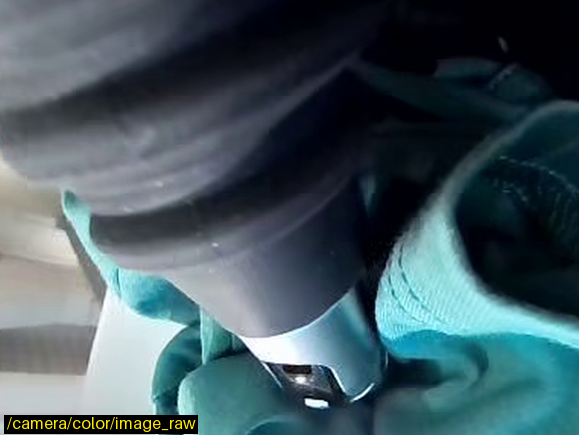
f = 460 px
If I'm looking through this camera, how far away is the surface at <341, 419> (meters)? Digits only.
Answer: 0.081
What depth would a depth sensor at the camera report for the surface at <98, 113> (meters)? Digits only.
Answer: 0.063
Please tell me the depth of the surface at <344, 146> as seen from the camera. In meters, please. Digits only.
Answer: 0.072
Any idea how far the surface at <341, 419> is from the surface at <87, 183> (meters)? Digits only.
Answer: 0.056
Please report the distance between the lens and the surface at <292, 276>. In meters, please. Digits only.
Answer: 0.074
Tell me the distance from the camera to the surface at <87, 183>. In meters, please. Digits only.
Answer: 0.068
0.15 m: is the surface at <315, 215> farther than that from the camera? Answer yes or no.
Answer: no
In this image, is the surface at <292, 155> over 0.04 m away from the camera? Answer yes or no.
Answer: yes
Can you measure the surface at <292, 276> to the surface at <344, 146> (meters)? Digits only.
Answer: 0.022
